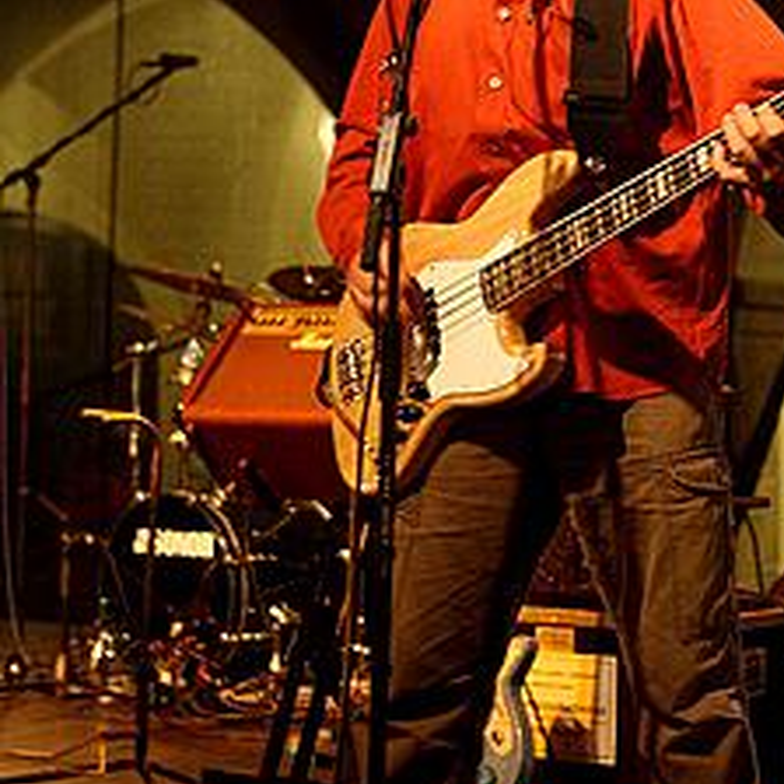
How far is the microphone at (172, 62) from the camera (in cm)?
857.0
